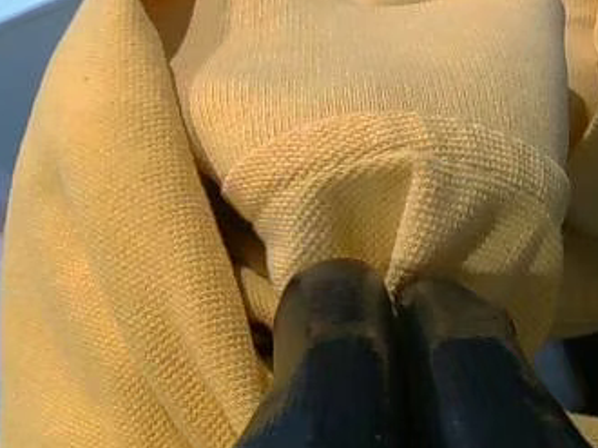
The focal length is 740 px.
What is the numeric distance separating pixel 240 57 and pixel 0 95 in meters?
0.21

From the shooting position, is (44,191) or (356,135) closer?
(356,135)

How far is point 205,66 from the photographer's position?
0.13m

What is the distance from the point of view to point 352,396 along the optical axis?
6.4 cm

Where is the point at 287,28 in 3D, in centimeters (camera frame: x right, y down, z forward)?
(-0.2, -3.5, 13.4)

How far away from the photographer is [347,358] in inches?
2.67

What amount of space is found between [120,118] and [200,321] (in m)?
0.04

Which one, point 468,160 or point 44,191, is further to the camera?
point 44,191

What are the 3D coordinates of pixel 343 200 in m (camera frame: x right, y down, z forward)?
(0.006, -0.003, 0.097)

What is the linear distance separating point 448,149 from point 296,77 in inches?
1.17

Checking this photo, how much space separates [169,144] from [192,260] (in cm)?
2.0

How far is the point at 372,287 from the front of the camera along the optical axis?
88 mm

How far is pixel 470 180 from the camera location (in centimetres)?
9.6

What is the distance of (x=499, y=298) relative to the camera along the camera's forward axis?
0.337 feet

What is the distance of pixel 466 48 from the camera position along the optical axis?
0.12 meters

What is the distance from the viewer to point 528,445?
2.34 inches

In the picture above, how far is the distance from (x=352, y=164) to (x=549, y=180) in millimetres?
29

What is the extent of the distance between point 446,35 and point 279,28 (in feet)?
0.10

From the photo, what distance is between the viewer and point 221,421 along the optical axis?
0.331 ft

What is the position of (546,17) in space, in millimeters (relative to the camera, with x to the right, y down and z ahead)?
(48, -40, 142)
